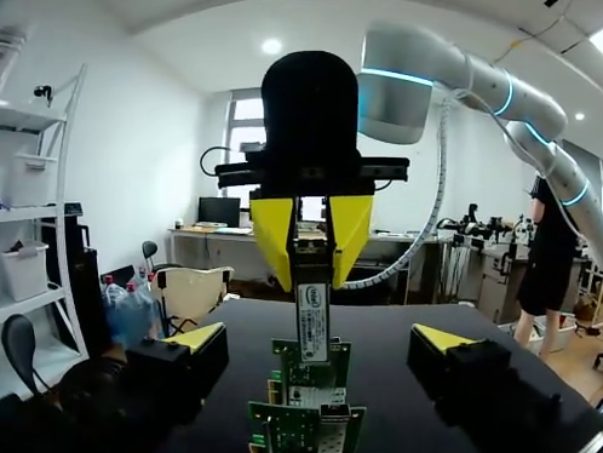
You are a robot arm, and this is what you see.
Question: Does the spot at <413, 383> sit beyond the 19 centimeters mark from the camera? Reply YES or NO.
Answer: YES

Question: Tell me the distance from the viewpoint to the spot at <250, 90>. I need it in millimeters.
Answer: 3162 millimeters

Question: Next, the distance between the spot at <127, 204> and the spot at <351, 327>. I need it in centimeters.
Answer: 234 centimeters

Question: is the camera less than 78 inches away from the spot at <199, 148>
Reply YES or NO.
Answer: NO

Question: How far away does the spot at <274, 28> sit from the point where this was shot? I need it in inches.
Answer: 69 inches

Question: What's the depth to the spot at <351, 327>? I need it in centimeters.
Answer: 51 centimeters

